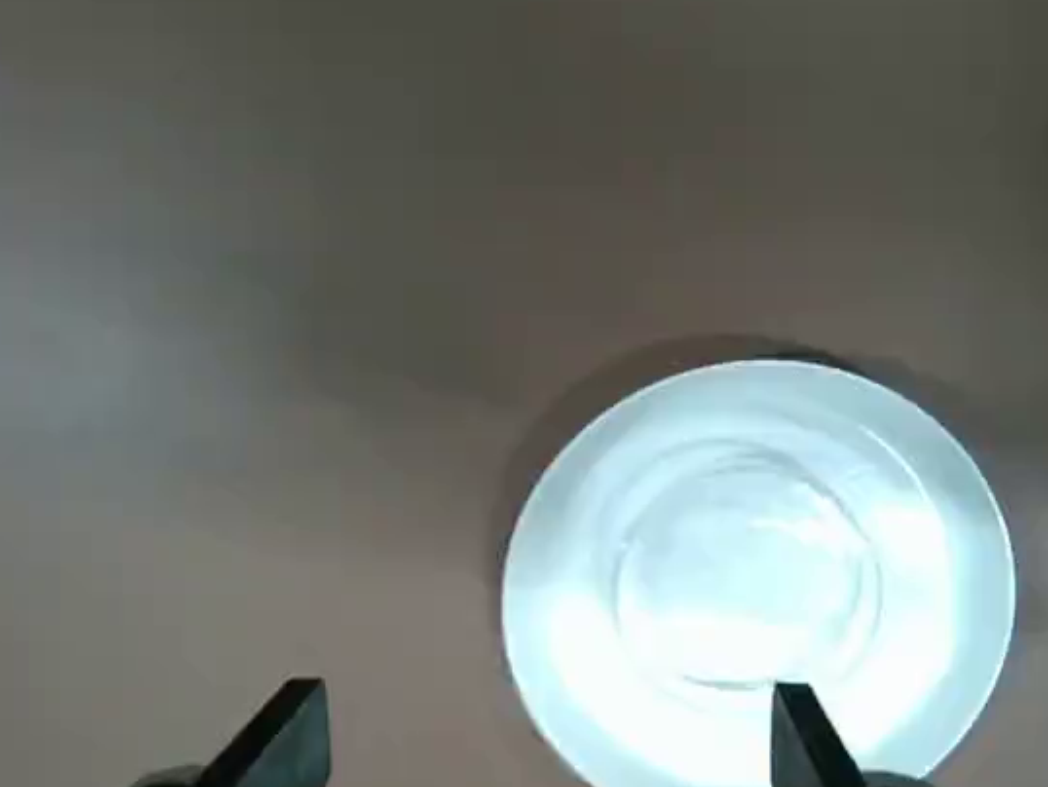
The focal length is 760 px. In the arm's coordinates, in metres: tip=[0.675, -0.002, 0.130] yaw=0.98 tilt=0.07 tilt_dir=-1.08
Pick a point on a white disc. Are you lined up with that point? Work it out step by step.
White disc: pixel (760, 524)
Going straight down, the gripper lands at: (587, 522)
Gap right in the picture ≈ 0.064 m
Gap up in the picture ≈ -0.002 m
Picture right, in the arm's axes = (cos(yaw), sin(yaw)) = (cos(0.98), sin(0.98)) = (0.557, 0.830)
Picture up, in the arm's axes = (-sin(yaw), cos(yaw)) = (-0.830, 0.557)
Move = gap right × picture right + gap up × picture up = 0.064 × (0.557, 0.830) + (-0.002) × (-0.830, 0.557) = (0.037, 0.052) m
Target = tip + move = (0.675, -0.002) + (0.037, 0.052) = (0.712, 0.050) m
Length of the move = √(0.037² + 0.052²) = 0.064 m
Lined up (within 0.02 m)? 0.064 ≥ 0.02, so no
